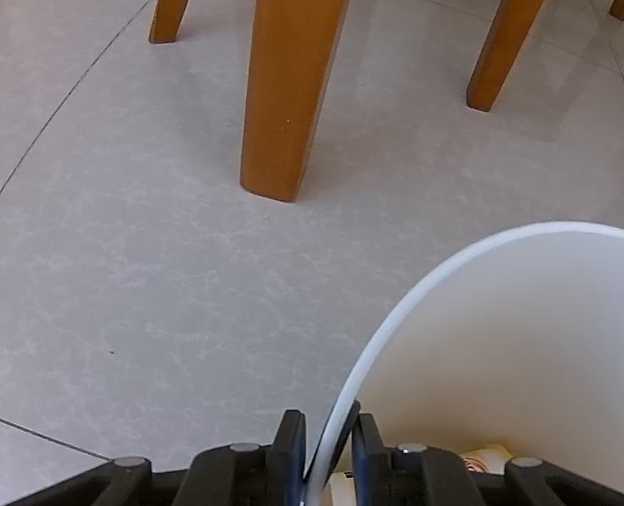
- In terms of distance to the camera, which is greater: point 83,334 or the white trash bin at 620,362?
= point 83,334
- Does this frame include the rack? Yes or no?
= no
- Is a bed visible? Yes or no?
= no
- How far is it from point 52,199 over to point 377,478 (millimeters)? Leave out the unit.
= 440
- Tell me the distance between the camera and point 49,292. Give it in millimeters. Leave out the unit.
= 357
